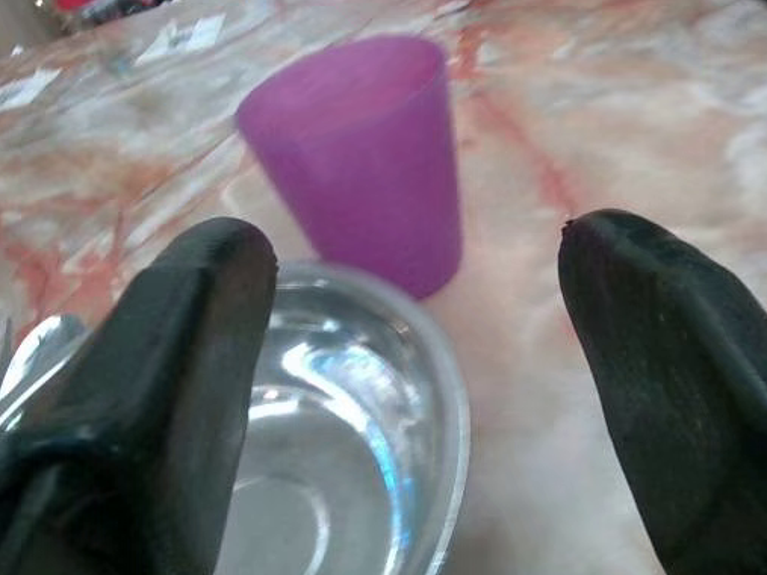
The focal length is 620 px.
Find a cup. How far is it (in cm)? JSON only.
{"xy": [365, 139], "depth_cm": 17.5}
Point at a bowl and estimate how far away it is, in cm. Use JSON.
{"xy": [335, 474], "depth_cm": 16.7}
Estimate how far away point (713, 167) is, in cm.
23.6
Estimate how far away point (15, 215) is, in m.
0.399
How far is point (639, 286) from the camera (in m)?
0.073
